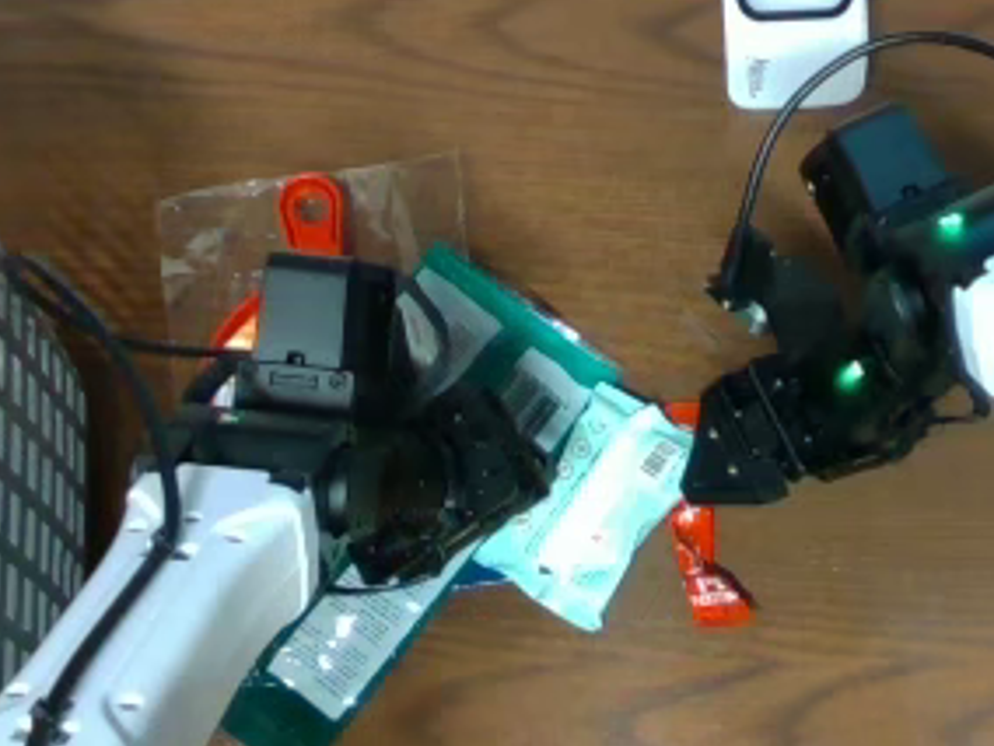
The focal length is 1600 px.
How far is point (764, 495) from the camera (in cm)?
78.7
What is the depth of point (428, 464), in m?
0.753
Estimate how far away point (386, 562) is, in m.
0.798
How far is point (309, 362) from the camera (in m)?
0.673
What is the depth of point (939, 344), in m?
0.674
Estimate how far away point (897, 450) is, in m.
0.827
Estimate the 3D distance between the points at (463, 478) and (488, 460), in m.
0.015
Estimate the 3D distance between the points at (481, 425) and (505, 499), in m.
0.038
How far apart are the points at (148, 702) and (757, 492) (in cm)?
36.2
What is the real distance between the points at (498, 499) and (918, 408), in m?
0.207
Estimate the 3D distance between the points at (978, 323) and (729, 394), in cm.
19.2
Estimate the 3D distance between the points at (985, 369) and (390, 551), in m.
0.322
